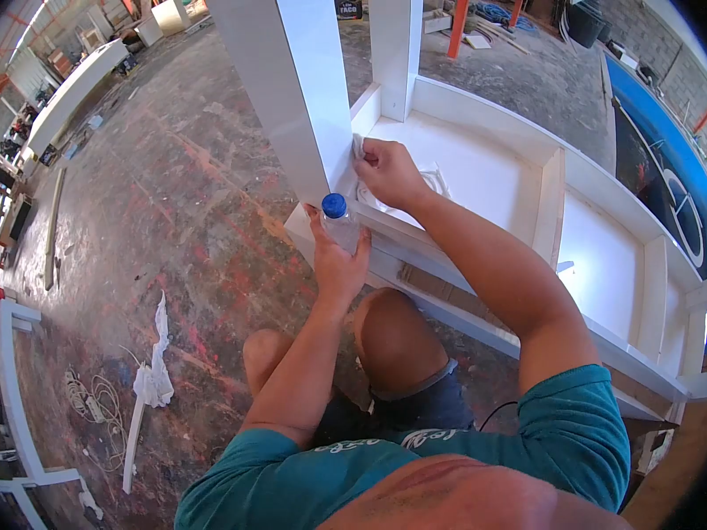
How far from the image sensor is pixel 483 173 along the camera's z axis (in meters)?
0.529

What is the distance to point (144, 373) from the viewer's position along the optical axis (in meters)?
0.864

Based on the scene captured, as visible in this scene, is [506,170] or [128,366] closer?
[506,170]

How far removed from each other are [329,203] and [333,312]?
0.157 m

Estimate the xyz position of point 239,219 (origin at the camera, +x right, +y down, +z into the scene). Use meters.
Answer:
(-0.484, -0.194, 1.080)

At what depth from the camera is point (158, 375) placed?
34.80 inches

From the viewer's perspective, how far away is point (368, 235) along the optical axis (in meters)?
0.421

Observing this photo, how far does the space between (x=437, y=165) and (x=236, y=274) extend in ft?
2.740

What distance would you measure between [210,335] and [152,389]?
0.407 meters

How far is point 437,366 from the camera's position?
45.3 centimetres

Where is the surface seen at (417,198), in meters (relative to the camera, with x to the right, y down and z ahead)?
(0.087, -0.089, 0.351)

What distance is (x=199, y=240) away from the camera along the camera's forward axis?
3.518 ft

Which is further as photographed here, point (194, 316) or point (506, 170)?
point (194, 316)

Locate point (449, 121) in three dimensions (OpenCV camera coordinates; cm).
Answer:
(24.4, -35.5, 58.0)

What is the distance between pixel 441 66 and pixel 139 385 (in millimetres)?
2438

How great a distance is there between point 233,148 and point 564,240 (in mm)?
1473

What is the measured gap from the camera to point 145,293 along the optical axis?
1002 mm

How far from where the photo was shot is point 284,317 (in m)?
0.939

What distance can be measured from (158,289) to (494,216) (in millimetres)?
1304

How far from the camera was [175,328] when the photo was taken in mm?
962
